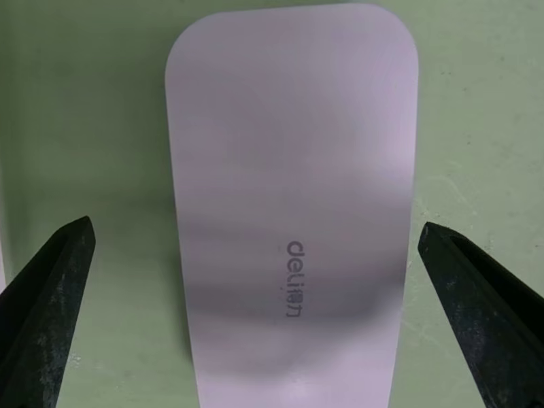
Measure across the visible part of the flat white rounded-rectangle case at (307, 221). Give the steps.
True size ≈ 6.0 cm
Edges: (178, 228), (410, 217)
Apparent size = √((410 - 178)² + (228 - 217)²) = 232 px
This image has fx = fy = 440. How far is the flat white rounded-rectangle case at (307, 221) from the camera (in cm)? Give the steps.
Distance from the camera = focal length · true size / apparent size = 440 · 6.0 / 232 = 11.4 cm
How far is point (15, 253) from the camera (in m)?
0.154
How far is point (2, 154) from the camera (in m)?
0.141
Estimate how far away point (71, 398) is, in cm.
17.5
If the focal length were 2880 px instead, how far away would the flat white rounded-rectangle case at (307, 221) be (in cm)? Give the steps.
Distance from the camera = focal length · true size / apparent size = 2880 · 6.0 / 232 = 74.5 cm
